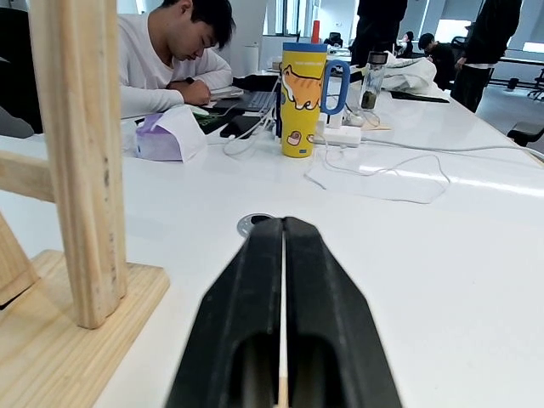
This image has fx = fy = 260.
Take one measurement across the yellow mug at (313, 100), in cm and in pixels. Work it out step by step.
Real span ≈ 13.4 cm
Opposite edges: (281, 100), (345, 101)
Apparent span = √((345 − 281)² + (101 − 100)²) = 64 px
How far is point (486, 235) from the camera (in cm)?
35.1
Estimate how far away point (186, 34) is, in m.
0.91
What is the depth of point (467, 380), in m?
0.19
